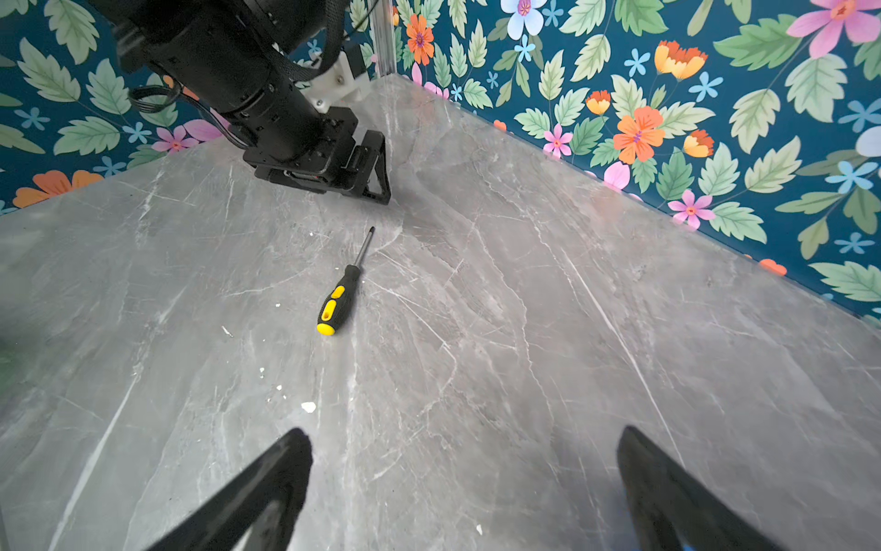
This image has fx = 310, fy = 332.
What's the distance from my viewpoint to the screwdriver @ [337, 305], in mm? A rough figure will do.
~326 mm.

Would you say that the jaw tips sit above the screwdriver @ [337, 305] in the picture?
No.

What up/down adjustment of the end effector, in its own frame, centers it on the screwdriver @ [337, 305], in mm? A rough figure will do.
94 mm down.

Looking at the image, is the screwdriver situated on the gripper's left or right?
Left.

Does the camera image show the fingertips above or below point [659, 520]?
Above.

